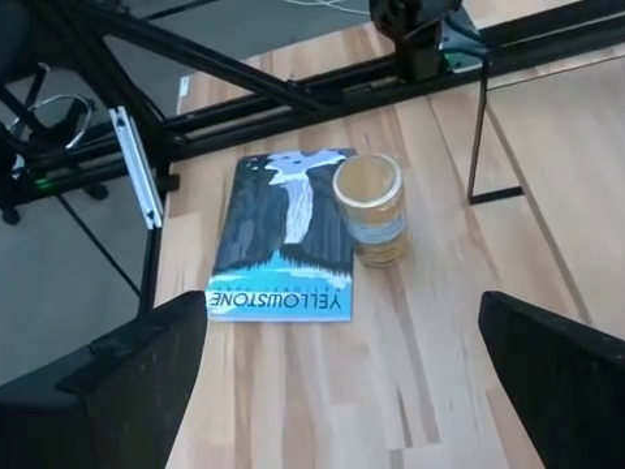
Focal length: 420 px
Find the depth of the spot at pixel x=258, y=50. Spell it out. Two hundred twelve centimetres.
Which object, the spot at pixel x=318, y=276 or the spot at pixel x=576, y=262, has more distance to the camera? The spot at pixel x=318, y=276.
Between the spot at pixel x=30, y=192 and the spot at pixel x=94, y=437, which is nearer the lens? The spot at pixel x=94, y=437.
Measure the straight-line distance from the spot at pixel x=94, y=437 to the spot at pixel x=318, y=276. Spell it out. Thirty-eight centimetres.
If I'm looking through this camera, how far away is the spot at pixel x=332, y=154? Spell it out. Fifty-two centimetres.
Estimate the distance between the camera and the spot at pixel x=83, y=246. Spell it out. One hundred sixty-four centimetres.
